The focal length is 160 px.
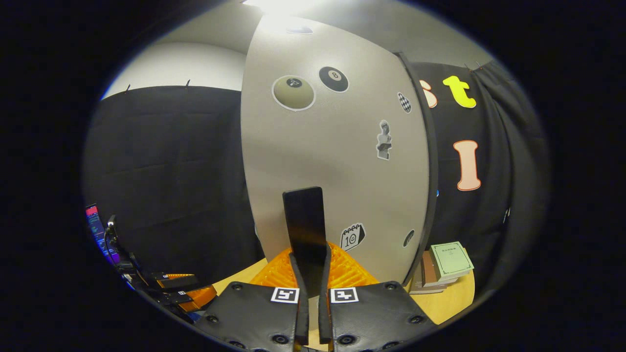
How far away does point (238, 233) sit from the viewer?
3.148ft

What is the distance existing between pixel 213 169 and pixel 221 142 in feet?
0.69

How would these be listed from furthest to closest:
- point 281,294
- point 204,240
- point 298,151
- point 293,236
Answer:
1. point 204,240
2. point 298,151
3. point 293,236
4. point 281,294

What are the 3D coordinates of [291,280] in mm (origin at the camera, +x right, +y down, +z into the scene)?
(-15, 74, 81)

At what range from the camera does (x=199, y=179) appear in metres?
0.80

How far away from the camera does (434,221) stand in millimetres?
647

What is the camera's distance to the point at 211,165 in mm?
835

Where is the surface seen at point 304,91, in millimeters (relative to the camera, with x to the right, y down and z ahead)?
(-10, -102, 135)

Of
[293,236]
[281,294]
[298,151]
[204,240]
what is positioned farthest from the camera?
[204,240]

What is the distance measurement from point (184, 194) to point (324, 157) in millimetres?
995

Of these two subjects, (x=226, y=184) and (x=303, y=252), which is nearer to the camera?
(x=303, y=252)

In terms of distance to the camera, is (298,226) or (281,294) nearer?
(281,294)

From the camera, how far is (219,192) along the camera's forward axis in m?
0.88

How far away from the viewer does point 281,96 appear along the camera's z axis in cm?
12.6

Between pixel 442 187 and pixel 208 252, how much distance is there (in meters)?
1.49

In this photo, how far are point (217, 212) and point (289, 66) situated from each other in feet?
3.40

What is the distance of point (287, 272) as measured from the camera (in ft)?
0.29

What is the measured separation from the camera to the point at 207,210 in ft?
2.70

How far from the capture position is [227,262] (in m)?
0.86

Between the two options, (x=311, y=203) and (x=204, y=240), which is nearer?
(x=311, y=203)

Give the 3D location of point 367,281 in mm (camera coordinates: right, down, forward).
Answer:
(34, 74, 76)

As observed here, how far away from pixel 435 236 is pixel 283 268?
94.7 centimetres

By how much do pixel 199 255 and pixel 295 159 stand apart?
1115mm
